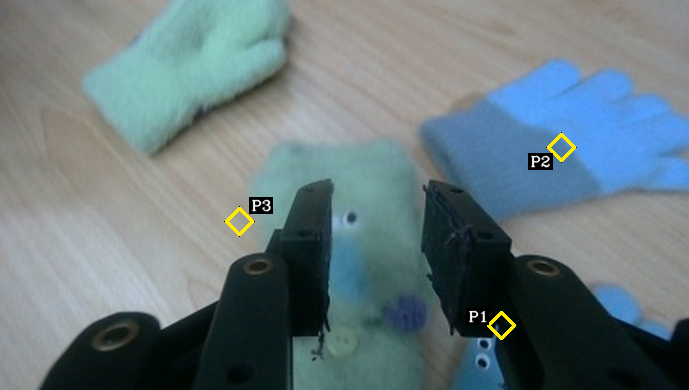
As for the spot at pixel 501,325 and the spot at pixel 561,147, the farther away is the spot at pixel 561,147.
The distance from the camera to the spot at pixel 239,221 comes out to 16.3 centimeters.
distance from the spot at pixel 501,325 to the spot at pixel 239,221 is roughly 12.4 centimeters
